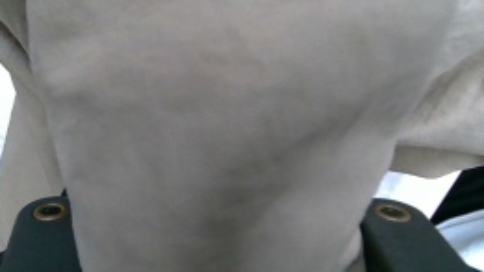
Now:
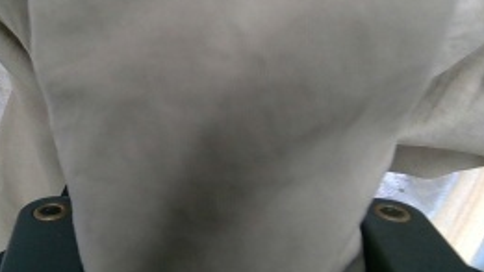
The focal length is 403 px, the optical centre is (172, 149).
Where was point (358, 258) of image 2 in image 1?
on the gripper
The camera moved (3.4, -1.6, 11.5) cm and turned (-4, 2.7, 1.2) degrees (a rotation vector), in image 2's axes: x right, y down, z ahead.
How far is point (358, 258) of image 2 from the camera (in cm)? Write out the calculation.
Same point in image 1: it moves with the camera, so can't triangulate
Depth ≈ 7.1 cm
